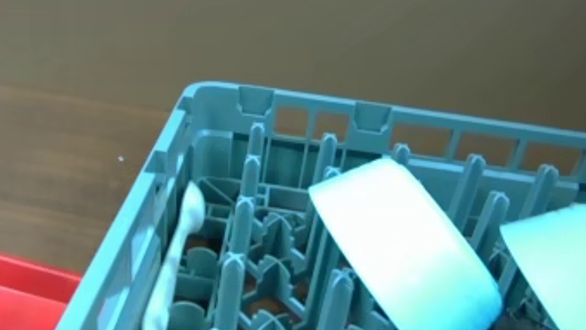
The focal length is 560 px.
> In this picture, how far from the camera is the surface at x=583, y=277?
28.2 cm
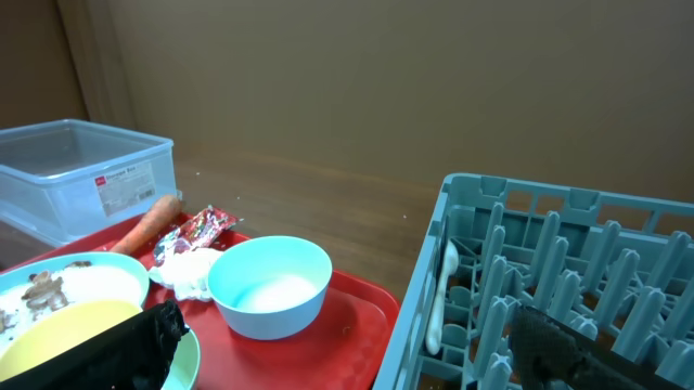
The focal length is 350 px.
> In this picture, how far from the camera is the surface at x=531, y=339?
8.5 cm
